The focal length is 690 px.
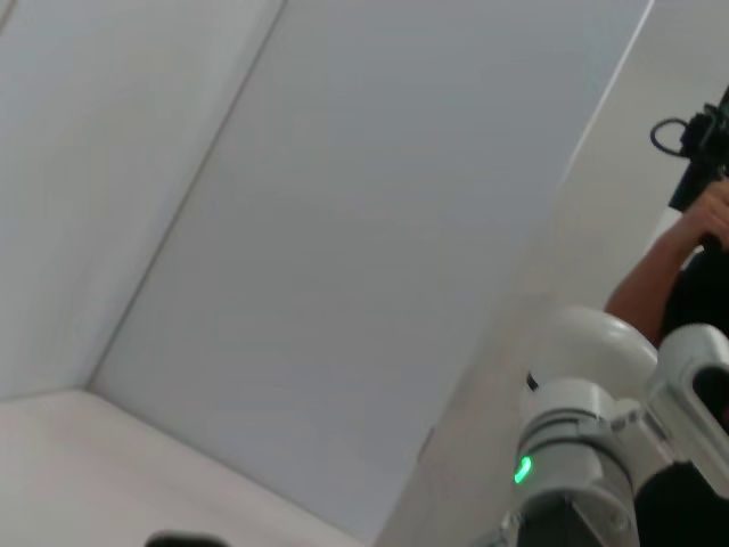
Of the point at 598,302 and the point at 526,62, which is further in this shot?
the point at 598,302

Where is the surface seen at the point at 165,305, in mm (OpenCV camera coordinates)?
(-220, 34, 802)

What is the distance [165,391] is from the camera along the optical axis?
0.796 meters

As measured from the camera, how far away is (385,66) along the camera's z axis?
0.796 metres

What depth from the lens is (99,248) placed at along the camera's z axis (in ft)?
2.294

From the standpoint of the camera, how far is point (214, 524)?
2.112 ft

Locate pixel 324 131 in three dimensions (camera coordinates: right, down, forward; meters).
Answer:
(-0.038, -0.167, 0.799)

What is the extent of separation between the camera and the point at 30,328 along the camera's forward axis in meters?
0.653

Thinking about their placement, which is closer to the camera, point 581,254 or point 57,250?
point 57,250

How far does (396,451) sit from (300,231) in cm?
27.1

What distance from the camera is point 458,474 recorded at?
1.581 meters

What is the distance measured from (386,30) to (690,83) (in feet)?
3.229

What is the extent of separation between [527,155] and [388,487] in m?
0.401

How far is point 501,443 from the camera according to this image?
156.9cm

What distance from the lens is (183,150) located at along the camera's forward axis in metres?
0.764

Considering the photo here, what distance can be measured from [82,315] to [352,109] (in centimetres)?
37.0

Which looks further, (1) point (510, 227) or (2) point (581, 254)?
(2) point (581, 254)

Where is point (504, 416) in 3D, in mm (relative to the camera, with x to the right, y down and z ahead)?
(331, 315, 1567)

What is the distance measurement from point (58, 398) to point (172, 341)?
131mm

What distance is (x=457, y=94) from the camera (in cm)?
78.7

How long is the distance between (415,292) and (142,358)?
0.321m
